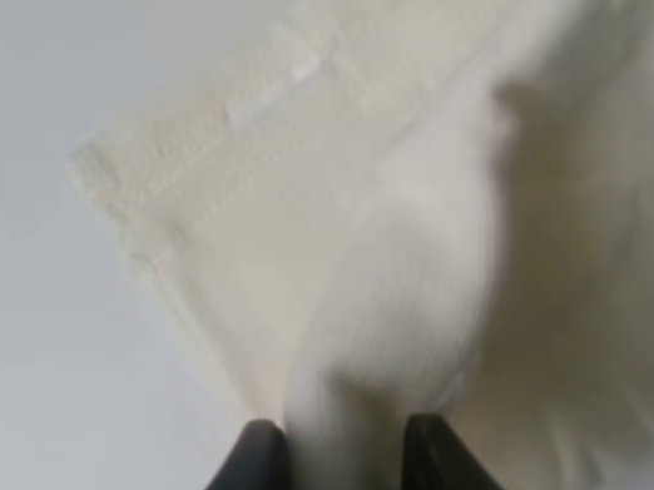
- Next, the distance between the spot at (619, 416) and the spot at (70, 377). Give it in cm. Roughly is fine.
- 13 cm
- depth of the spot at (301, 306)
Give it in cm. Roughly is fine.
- 18 cm
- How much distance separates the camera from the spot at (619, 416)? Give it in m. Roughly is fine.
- 0.17 m
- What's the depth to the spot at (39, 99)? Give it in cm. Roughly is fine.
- 20 cm
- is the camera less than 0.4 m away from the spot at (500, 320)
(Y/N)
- Y
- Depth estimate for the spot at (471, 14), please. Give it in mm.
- 186 mm
